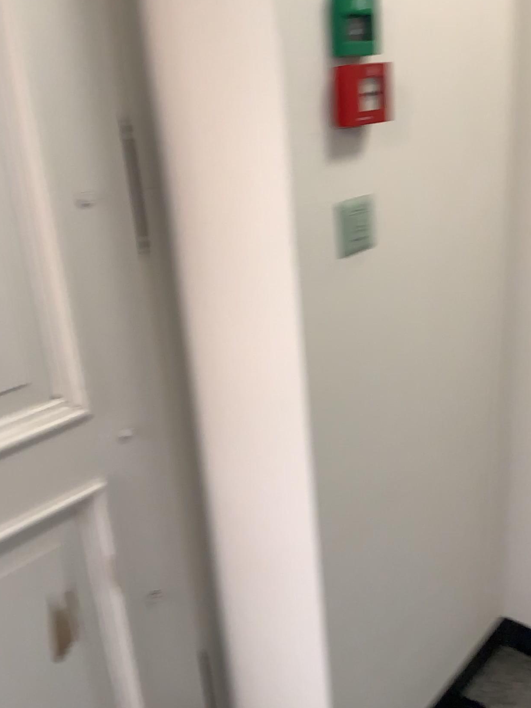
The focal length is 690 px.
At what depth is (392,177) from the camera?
1137 mm

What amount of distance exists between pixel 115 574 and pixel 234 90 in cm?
86

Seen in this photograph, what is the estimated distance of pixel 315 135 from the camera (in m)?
0.99

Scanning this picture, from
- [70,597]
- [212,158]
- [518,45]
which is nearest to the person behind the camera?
[212,158]

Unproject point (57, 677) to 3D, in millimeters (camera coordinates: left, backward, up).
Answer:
(359, -1202, -559)

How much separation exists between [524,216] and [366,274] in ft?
1.95

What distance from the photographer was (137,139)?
3.59ft

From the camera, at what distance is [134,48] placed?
1.05 meters

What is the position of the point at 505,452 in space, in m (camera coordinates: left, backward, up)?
(-0.59, -1.70, -0.24)

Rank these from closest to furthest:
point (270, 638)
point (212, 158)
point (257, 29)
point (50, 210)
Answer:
point (257, 29) → point (50, 210) → point (212, 158) → point (270, 638)

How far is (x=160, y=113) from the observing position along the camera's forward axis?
3.88 ft

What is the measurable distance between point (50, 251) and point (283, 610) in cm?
84

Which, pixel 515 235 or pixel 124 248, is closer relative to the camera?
pixel 124 248

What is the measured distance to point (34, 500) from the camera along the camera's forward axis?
1.09 metres

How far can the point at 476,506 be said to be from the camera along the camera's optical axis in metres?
1.59

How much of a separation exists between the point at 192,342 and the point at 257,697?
2.88 ft

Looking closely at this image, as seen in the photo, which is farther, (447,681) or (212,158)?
(447,681)

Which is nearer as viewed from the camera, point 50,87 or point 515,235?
point 50,87

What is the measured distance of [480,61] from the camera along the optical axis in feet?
4.15

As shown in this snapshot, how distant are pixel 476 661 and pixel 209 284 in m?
1.26

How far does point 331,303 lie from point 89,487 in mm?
504

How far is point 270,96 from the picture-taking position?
1.00 m

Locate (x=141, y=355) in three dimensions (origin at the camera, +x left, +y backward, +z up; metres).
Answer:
(0.21, -1.19, 0.00)
